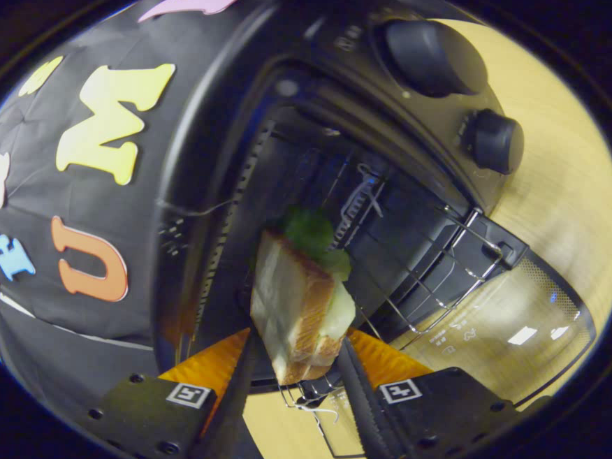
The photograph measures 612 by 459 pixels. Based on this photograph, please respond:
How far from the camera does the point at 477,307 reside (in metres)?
0.120

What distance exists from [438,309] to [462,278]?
1.36 inches

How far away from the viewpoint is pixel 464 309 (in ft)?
0.424

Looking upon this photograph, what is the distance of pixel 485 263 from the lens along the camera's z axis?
12.3 cm

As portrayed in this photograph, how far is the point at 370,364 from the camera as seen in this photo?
0.083 meters

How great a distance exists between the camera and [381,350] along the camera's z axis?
0.096 m

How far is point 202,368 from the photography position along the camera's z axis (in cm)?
7.4

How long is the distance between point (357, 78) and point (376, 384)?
0.419 ft

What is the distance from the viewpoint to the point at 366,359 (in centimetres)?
8.9

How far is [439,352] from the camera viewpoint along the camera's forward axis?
0.130 meters

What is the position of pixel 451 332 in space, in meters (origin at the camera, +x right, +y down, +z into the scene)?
(0.117, 0.090, 0.130)

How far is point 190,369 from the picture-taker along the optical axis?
0.071 metres

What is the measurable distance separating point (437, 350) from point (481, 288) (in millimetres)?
67

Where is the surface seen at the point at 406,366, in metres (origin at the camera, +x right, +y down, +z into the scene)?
(0.048, 0.071, 0.077)

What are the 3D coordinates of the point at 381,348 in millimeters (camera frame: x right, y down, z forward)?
(41, 71, 98)
